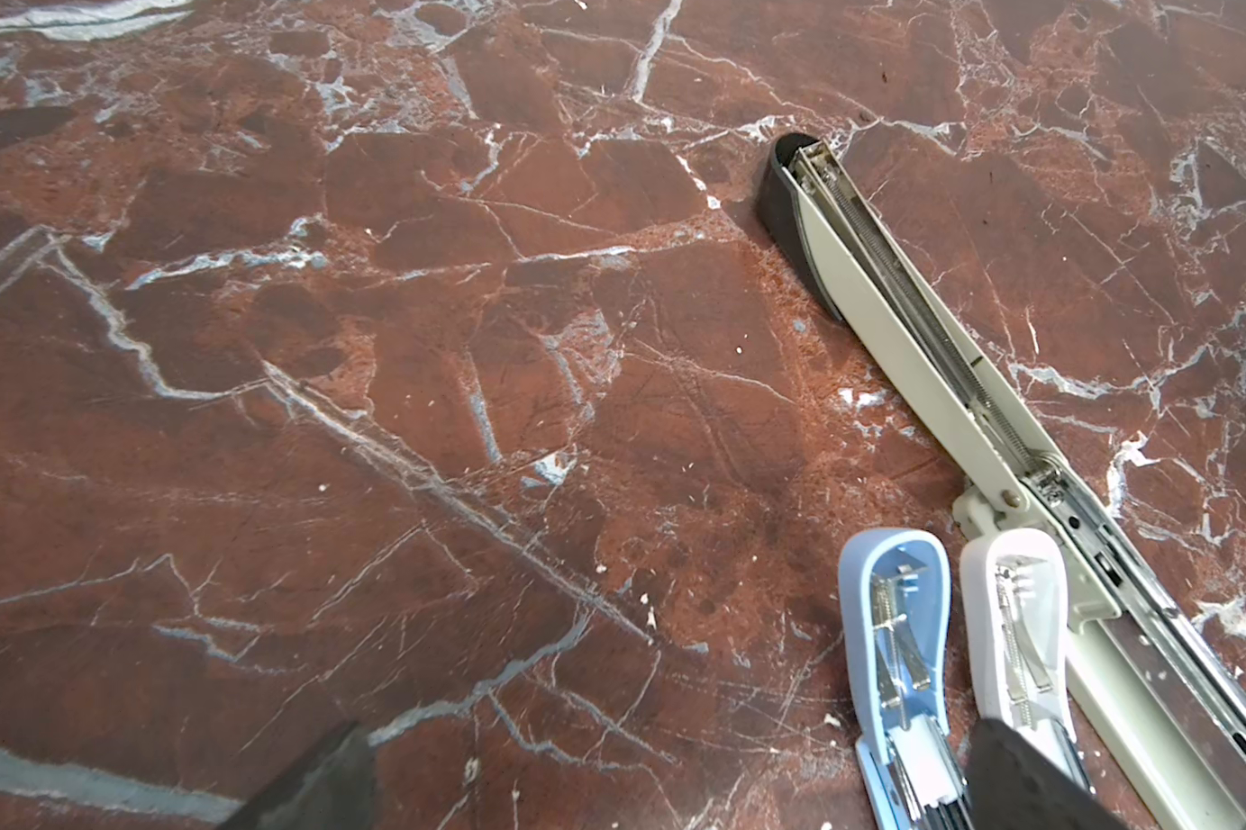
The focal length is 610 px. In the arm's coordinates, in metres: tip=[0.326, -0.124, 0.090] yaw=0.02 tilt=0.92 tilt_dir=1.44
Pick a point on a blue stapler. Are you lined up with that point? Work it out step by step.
Blue stapler: pixel (894, 667)
Where the gripper would land, going straight down: (608, 743)
Offset right in the picture ≈ 0.074 m
Offset up in the picture ≈ 0.018 m
Picture right, in the arm's axes = (cos(yaw), sin(yaw)) = (cos(0.02), sin(0.02)) = (1.000, 0.020)
Picture up, in the arm's axes = (-sin(yaw), cos(yaw)) = (-0.020, 1.000)
Move = offset right × picture right + offset up × picture up = 0.074 × (1.000, 0.020) + 0.018 × (-0.020, 1.000) = (0.074, 0.019) m
Target = tip + move = (0.326, -0.124) + (0.074, 0.019) = (0.400, -0.105) m
Distance to move = √(0.074² + 0.019²) = 0.076 m
Lined up (within 0.02 m)? 0.076 ≥ 0.02, so no
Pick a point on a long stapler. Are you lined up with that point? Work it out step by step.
Long stapler: pixel (931, 341)
Where the gripper would land, going straight down: (608, 743)
Offset right in the picture ≈ 0.102 m
Offset up in the picture ≈ 0.114 m
Picture right, in the arm's axes = (cos(yaw), sin(yaw)) = (cos(0.02), sin(0.02)) = (1.000, 0.020)
Picture up, in the arm's axes = (-sin(yaw), cos(yaw)) = (-0.020, 1.000)
Move = offset right × picture right + offset up × picture up = 0.102 × (1.000, 0.020) + 0.114 × (-0.020, 1.000) = (0.100, 0.116) m
Target = tip + move = (0.326, -0.124) + (0.100, 0.116) = (0.426, -0.008) m
Distance to move = √(0.100² + 0.116²) = 0.153 m
Lined up (within 0.02 m)? 0.153 ≥ 0.02, so no
